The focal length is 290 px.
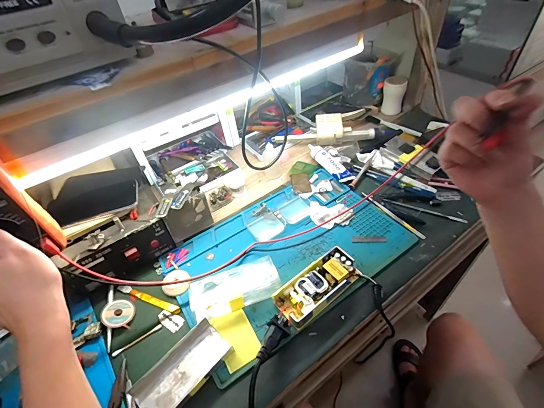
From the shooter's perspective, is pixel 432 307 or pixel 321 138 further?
pixel 432 307

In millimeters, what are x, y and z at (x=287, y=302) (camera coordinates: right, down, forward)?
(22, 145, 432)

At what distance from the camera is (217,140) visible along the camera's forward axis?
0.75 metres

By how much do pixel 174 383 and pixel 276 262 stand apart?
0.716 ft

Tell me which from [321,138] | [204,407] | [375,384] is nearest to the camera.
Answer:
[204,407]

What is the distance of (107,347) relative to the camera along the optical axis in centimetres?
41.8

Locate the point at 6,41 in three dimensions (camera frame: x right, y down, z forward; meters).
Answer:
(-0.252, -0.154, 0.278)

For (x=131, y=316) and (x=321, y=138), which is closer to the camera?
(x=131, y=316)

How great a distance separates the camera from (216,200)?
59.9cm

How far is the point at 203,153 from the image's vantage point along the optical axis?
2.314 feet

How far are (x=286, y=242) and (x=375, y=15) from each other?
451 millimetres

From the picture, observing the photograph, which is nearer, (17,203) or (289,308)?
(17,203)

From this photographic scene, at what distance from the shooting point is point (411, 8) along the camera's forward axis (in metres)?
0.54

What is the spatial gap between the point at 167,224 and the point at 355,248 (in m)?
0.32

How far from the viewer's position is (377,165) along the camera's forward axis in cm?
61.7

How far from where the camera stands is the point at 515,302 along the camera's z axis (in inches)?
15.43

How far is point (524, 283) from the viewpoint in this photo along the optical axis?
1.235 ft

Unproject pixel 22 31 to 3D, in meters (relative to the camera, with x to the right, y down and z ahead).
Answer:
(-0.239, -0.165, 0.281)

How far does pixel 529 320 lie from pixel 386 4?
1.782ft

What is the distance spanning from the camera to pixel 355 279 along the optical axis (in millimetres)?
448

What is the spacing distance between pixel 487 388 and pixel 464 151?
0.50 metres

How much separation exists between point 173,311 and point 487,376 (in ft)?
1.94

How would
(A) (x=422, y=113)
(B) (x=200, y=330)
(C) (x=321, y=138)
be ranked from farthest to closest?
(A) (x=422, y=113)
(C) (x=321, y=138)
(B) (x=200, y=330)
